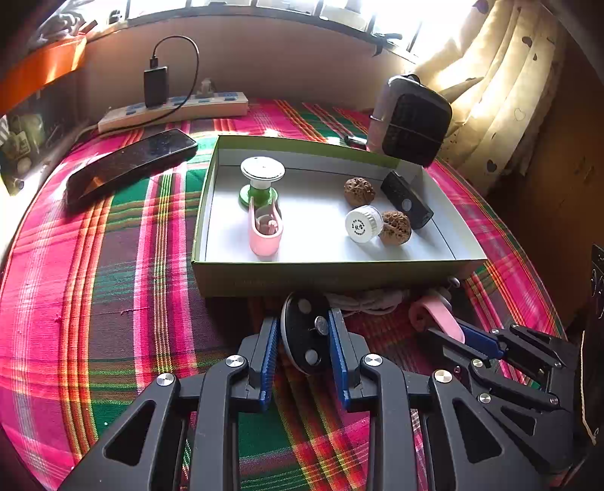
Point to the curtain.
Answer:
(502, 98)

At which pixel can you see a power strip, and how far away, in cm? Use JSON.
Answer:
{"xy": [177, 110], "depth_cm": 26.5}

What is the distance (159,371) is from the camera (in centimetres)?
9.9

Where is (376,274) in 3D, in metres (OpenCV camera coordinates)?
(0.047, 0.011, 0.141)

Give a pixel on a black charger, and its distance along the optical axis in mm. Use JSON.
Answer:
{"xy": [156, 86], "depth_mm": 231}

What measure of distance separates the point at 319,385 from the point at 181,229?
0.470ft

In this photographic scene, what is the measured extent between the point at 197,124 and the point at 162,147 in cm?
9.8

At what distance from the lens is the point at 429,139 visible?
0.264m

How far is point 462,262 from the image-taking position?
6.16 inches

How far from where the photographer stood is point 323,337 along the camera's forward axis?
0.114m

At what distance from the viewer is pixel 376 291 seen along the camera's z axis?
156 millimetres

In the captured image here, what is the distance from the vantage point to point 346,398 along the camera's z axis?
0.066 meters

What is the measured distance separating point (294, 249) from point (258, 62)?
45.6 cm

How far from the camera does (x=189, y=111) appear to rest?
275 millimetres

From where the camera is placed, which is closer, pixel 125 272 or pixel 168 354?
pixel 168 354

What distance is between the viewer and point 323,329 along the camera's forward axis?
0.115 metres

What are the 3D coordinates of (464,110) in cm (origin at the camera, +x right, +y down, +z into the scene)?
(45.7, -41.2, 43.6)

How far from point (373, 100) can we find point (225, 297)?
0.600m

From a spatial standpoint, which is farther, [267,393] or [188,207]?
[188,207]

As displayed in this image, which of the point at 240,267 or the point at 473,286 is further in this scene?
the point at 473,286

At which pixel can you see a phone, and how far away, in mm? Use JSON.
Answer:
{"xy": [128, 166], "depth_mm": 175}
